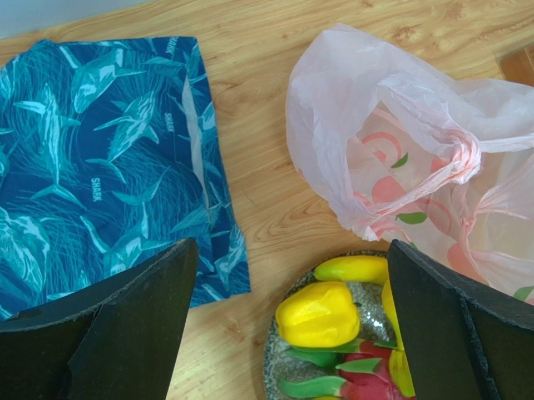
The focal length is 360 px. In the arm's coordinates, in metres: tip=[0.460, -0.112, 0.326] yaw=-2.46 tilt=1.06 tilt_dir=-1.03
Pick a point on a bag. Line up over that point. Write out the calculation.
Bag: at (468, 167)
Going straight down, the gripper lands at: (228, 259)
Error right in the picture ≈ 0.169 m
Error up in the picture ≈ 0.074 m
Picture right, in the arm's axes = (cos(yaw), sin(yaw)) = (cos(-2.46), sin(-2.46)) = (-0.777, -0.630)
Picture up, in the arm's axes = (-sin(yaw), cos(yaw)) = (0.630, -0.777)
Move = error right × picture right + error up × picture up = 0.169 × (-0.777, -0.630) + 0.074 × (0.630, -0.777) = (-0.085, -0.164) m
Target = tip + move = (0.460, -0.112) + (-0.085, -0.164) = (0.375, -0.276) m
Length of the move = √((-0.085)² + (-0.164)²) = 0.185 m
Lined up before the move (within 0.02 m)? 0.185 ≥ 0.02, so no
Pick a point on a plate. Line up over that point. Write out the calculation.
Plate: at (363, 293)
Going straight down, the gripper lands at: (228, 259)
Error right in the picture ≈ 0.168 m
Error up in the picture ≈ -0.040 m
Picture right, in the arm's axes = (cos(yaw), sin(yaw)) = (cos(-2.46), sin(-2.46)) = (-0.777, -0.630)
Picture up, in the arm's axes = (-sin(yaw), cos(yaw)) = (0.630, -0.777)
Move = error right × picture right + error up × picture up = 0.168 × (-0.777, -0.630) + (-0.040) × (0.630, -0.777) = (-0.156, -0.075) m
Target = tip + move = (0.460, -0.112) + (-0.156, -0.075) = (0.304, -0.187) m
Length of the move = √((-0.156)² + (-0.075)²) = 0.173 m
Lined up before the move (within 0.02 m)? 0.173 ≥ 0.02, so no
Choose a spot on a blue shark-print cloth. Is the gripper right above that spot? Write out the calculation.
Blue shark-print cloth: at (75, 167)
Going straight down, the gripper lands at: (228, 259)
Error right in the picture ≈ -0.167 m
Error up in the picture ≈ 0.091 m
Picture right, in the arm's axes = (cos(yaw), sin(yaw)) = (cos(-2.46), sin(-2.46)) = (-0.777, -0.630)
Picture up, in the arm's axes = (-sin(yaw), cos(yaw)) = (0.630, -0.777)
Move = error right × picture right + error up × picture up = -0.167 × (-0.777, -0.630) + 0.091 × (0.630, -0.777) = (0.187, 0.035) m
Target = tip + move = (0.460, -0.112) + (0.187, 0.035) = (0.647, -0.077) m
Length of the move = √(0.187² + 0.035²) = 0.190 m
Lined up (within 0.02 m)? 0.190 ≥ 0.02, so no
